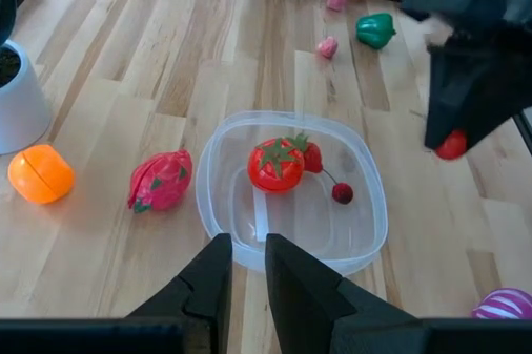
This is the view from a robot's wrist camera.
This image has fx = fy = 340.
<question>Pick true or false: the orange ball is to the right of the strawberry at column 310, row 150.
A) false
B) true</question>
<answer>A)</answer>
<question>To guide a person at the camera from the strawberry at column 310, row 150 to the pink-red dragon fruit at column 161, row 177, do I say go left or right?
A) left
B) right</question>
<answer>A)</answer>
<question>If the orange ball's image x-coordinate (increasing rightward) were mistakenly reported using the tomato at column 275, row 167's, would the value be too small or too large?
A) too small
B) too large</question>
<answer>B)</answer>
